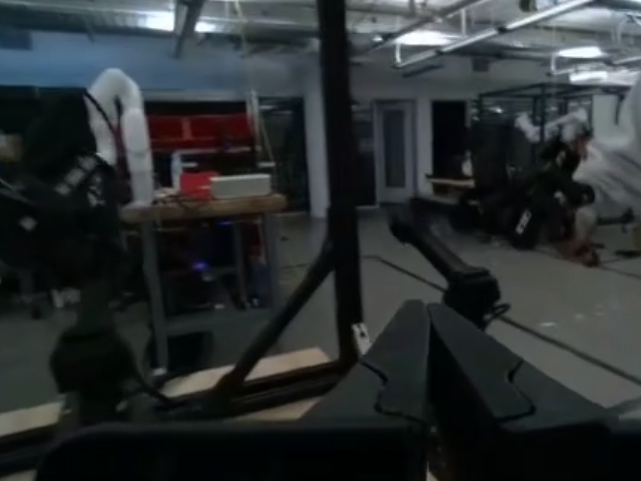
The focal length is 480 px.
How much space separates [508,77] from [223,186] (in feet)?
13.893

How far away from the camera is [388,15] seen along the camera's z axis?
17.558ft

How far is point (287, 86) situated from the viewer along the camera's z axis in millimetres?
5645

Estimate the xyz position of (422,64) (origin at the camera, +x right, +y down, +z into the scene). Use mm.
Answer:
(1194, -2056, 5524)

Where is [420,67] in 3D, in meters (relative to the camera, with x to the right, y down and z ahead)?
(1.174, -2.017, 5.514)

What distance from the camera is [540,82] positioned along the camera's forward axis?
18.320 feet

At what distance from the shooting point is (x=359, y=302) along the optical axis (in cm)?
78.2

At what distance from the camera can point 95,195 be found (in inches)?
21.54

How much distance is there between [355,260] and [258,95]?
513.3 centimetres

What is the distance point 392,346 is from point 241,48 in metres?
5.954

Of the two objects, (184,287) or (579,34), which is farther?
(579,34)

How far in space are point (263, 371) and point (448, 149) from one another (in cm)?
512.5

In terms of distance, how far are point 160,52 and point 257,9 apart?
3.807 ft

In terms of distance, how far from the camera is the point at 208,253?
3473 millimetres

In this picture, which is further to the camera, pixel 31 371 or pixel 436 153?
pixel 436 153

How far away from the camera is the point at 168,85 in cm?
545.3

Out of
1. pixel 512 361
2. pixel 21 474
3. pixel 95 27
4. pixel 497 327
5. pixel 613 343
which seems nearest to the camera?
pixel 512 361

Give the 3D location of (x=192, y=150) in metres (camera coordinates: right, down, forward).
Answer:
(-1.346, -0.958, 5.365)

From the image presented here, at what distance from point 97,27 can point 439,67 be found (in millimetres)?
3689

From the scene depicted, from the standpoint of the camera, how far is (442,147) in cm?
555.2

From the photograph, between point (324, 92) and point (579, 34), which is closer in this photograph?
point (324, 92)

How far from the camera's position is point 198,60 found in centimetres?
548.7

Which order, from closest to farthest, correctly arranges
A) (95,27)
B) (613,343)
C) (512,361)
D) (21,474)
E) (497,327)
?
(512,361)
(21,474)
(613,343)
(497,327)
(95,27)
